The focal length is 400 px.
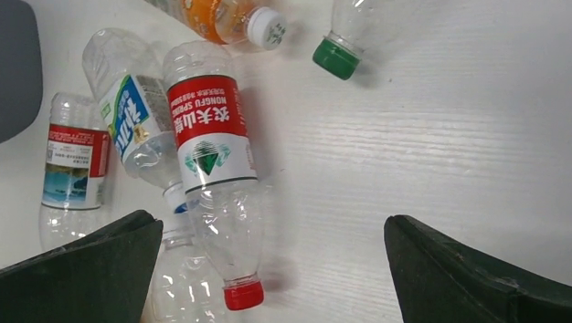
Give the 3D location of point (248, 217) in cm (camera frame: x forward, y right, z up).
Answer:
(31.7, -3.0, -4.5)

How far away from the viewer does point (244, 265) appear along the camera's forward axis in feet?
1.030

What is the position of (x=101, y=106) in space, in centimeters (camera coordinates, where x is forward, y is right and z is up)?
(37.6, -17.8, 5.3)

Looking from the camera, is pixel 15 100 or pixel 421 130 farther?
pixel 15 100

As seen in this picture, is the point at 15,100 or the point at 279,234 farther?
the point at 15,100

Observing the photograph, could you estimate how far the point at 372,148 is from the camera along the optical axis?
12.03 inches

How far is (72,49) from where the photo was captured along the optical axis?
1.689 ft

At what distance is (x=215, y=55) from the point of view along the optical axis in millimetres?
334

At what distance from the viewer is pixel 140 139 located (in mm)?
347

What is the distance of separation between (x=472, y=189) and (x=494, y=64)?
8.5cm

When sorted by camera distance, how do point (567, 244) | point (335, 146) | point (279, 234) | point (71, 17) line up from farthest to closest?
point (71, 17) → point (279, 234) → point (335, 146) → point (567, 244)

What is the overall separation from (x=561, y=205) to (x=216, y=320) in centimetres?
28.0

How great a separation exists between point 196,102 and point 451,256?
25.9cm

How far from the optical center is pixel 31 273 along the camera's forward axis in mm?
82

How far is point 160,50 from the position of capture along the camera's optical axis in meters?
0.430

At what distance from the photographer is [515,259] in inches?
10.02

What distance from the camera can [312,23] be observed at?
337mm

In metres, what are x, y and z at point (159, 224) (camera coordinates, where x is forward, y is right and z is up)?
(0.150, -0.049, -0.024)

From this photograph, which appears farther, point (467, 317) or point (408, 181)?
point (408, 181)

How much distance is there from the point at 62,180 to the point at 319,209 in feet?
0.934

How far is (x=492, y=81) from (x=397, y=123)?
67 millimetres

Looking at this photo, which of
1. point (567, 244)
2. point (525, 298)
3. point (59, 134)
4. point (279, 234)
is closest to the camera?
point (525, 298)

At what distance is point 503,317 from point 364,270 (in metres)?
0.240
